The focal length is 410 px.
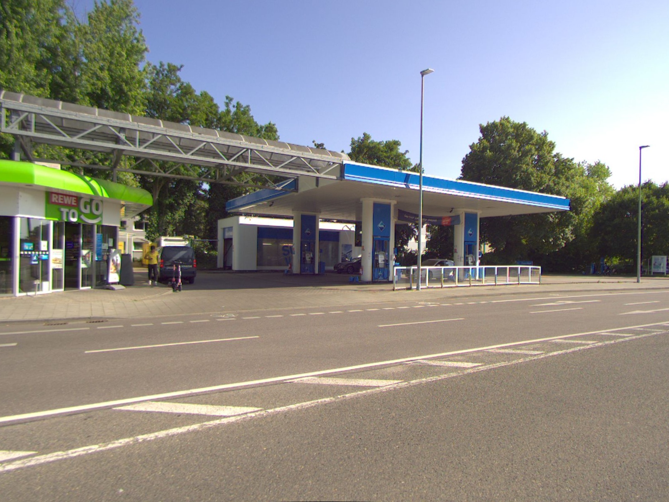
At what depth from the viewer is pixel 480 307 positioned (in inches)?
510

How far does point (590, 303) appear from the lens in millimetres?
14545

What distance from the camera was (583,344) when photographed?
7173 millimetres

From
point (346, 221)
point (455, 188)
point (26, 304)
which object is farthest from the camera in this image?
point (346, 221)

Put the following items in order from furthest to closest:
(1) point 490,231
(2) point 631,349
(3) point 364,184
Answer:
(1) point 490,231
(3) point 364,184
(2) point 631,349

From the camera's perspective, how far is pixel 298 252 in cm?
3127

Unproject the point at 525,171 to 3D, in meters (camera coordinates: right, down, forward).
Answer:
(19.05, -7.64, 41.49)

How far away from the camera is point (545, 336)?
7709mm

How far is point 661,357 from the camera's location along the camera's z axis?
633 cm

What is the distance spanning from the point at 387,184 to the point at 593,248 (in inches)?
1812

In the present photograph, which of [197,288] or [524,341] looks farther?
[197,288]

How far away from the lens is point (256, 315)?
1087 cm

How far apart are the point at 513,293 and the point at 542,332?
1105 cm

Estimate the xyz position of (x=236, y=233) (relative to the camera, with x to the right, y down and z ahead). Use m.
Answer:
(-8.16, -1.43, 34.06)

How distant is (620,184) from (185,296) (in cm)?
5714

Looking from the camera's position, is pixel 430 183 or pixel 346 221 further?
pixel 346 221

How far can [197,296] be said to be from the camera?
14212mm

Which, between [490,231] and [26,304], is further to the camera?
[490,231]

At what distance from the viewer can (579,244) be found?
57.0 m

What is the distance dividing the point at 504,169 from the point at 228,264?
93.6ft

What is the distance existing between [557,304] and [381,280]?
428 inches

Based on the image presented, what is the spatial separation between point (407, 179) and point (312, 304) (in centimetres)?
950

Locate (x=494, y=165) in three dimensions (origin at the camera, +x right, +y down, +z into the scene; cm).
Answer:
(1635, -837, 4241)
